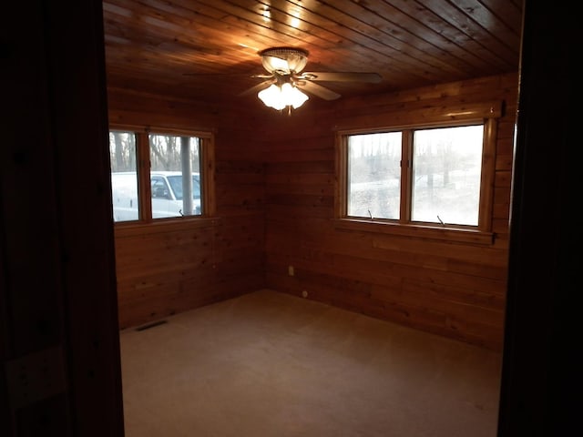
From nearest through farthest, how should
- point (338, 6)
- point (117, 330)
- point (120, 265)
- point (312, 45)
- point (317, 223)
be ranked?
1. point (117, 330)
2. point (338, 6)
3. point (312, 45)
4. point (120, 265)
5. point (317, 223)

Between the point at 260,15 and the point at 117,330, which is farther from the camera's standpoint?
the point at 260,15

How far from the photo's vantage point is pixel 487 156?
11.3ft

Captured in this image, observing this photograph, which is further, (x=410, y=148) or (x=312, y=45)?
(x=410, y=148)

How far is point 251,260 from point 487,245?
113 inches

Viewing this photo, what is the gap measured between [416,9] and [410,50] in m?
0.69

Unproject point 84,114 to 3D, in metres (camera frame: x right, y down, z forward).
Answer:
(-0.48, -0.24, 0.92)

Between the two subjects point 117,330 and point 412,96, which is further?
point 412,96

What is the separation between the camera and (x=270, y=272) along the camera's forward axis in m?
5.37

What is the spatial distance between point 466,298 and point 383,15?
8.72 ft

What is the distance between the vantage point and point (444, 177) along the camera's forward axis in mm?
3814

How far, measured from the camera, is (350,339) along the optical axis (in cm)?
383

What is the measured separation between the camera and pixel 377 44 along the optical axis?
2584 millimetres

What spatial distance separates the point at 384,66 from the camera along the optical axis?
3.11 metres

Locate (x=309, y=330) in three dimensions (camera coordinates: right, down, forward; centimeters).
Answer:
(18, 114, 405)

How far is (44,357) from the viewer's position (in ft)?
2.92

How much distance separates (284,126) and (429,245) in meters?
2.32

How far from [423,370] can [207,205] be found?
2.92 metres

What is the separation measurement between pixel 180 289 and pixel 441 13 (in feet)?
12.1

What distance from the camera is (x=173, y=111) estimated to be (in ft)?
14.0

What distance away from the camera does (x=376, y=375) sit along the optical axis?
3.14 metres

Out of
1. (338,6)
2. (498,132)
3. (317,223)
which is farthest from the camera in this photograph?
(317,223)

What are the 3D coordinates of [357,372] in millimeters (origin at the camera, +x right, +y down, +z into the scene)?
(530, 1239, 3182)
